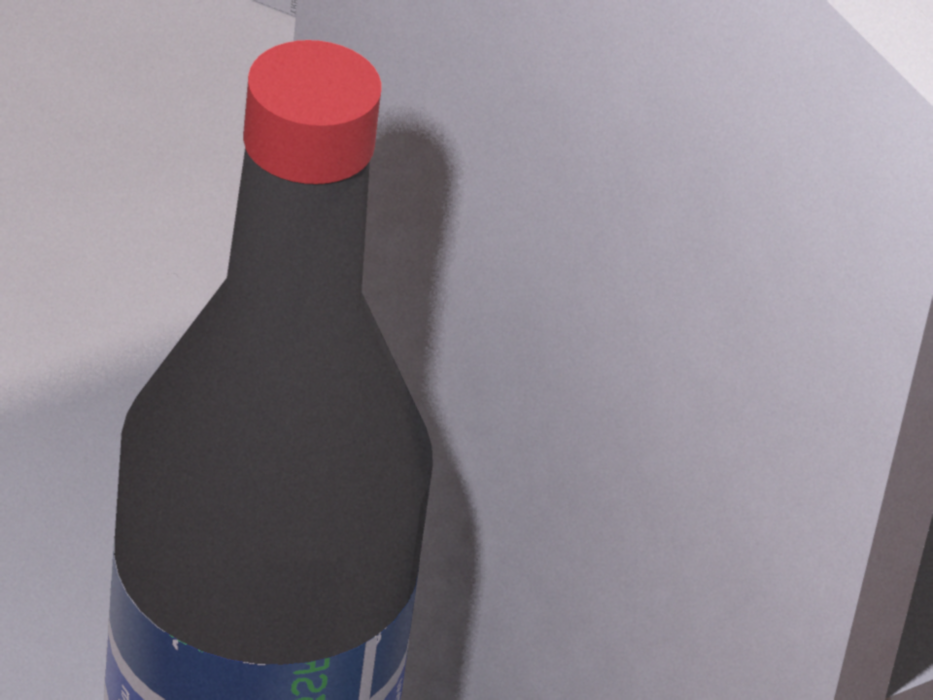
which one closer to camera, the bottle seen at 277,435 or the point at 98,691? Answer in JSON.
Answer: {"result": "bottle seen at 277,435"}
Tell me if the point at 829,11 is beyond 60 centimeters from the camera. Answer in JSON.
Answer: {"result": true}
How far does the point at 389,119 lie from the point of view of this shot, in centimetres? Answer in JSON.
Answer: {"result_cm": 104.7}
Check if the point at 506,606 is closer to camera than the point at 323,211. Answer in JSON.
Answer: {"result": false}
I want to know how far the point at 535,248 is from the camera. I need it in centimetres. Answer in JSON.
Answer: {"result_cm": 100.0}
